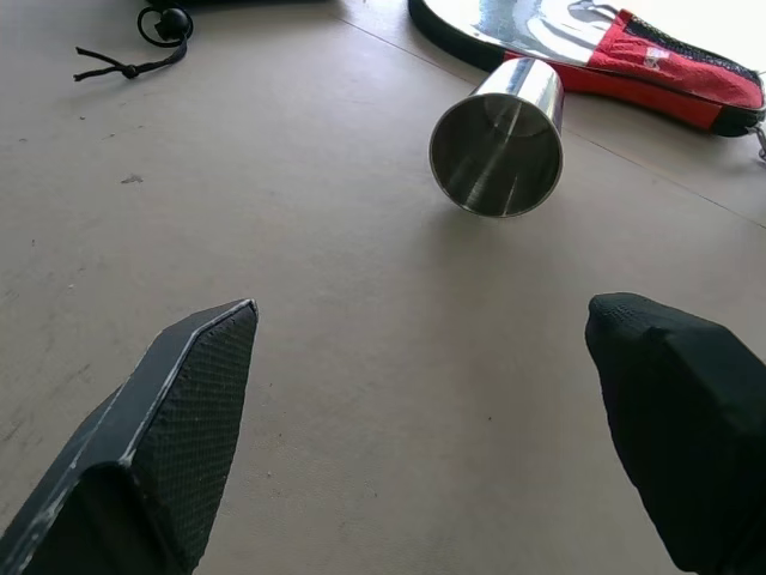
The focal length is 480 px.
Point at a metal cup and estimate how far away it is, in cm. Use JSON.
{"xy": [493, 176], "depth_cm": 24.4}
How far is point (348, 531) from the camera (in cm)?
13.4
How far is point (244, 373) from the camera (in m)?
0.091
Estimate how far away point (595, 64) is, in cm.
33.1
